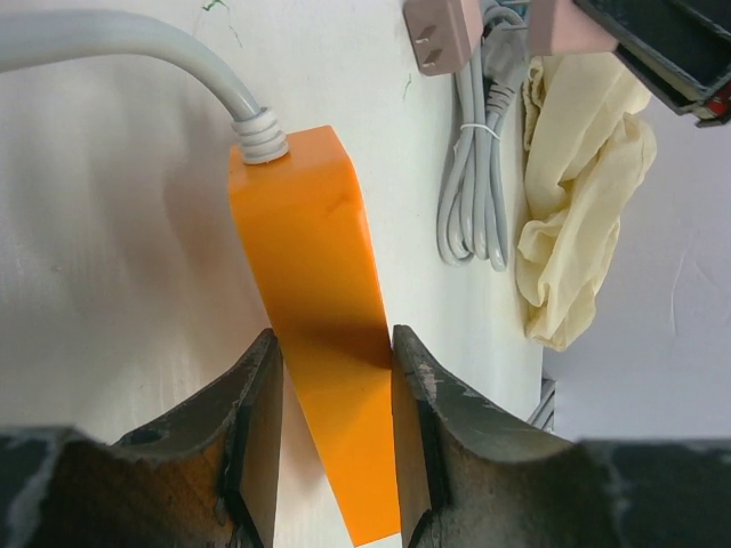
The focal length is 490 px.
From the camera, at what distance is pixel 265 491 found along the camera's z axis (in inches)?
3.95

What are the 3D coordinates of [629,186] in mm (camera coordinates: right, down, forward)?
(234, -77, 445)

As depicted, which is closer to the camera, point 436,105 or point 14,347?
point 14,347

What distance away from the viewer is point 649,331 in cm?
63.3

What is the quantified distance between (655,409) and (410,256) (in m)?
0.53

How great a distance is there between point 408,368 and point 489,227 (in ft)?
0.74

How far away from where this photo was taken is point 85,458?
36 mm

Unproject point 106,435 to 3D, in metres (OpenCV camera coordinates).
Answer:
(-0.072, 0.045, 0.134)

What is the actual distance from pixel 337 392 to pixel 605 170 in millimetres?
390

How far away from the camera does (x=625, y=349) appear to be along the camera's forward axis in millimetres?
650

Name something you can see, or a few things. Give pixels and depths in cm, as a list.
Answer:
- strip (315, 263): 11.5 cm

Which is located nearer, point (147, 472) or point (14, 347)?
point (147, 472)

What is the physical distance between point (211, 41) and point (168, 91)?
2.6cm

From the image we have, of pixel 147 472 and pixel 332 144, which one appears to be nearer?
pixel 147 472

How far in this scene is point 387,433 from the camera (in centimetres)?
15.4

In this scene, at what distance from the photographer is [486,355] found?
0.42m

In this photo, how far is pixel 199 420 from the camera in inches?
3.13

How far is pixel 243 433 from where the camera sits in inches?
3.03
